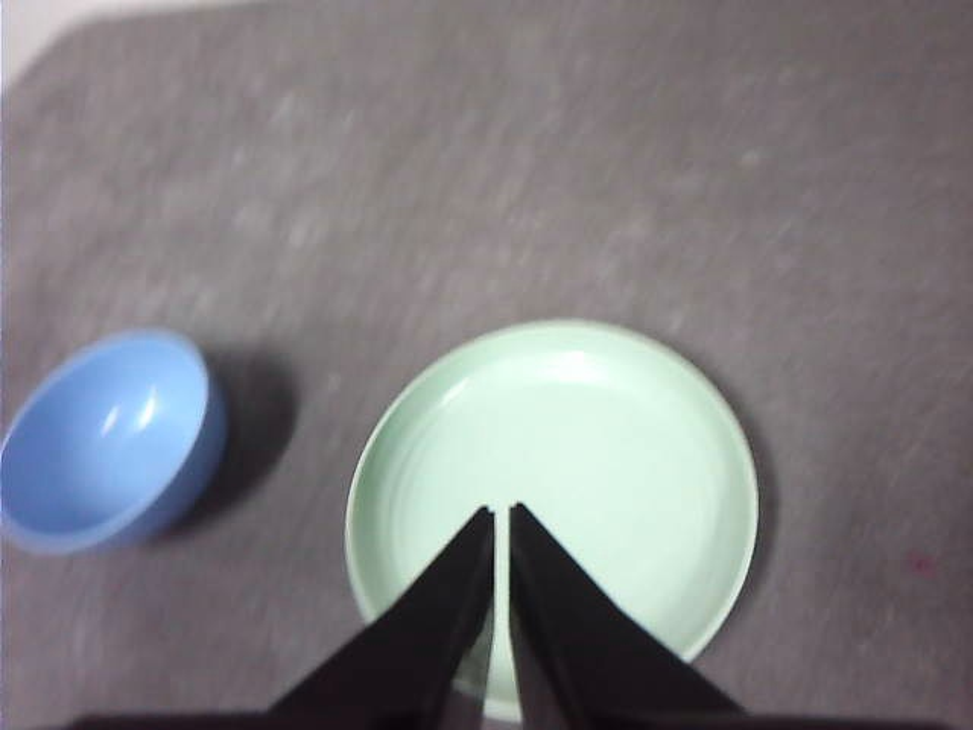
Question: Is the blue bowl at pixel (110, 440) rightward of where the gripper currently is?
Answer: No

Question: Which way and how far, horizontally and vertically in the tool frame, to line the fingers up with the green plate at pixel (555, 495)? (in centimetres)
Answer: The sideways and vertical offset from the gripper's axis to the green plate at pixel (555, 495) is 2.9 cm right and 12.0 cm down.

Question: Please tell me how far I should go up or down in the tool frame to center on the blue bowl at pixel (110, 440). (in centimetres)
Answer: In the gripper's own frame, the vertical correction needed to align with the blue bowl at pixel (110, 440) is 13.3 cm down.

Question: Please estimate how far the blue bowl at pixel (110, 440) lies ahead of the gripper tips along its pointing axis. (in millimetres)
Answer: For the fingertips to be even with the blue bowl at pixel (110, 440), the arm must advance 288 mm.

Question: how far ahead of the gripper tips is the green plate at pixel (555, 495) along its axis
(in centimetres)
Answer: To be level with the green plate at pixel (555, 495), the gripper must still advance 20.1 cm.

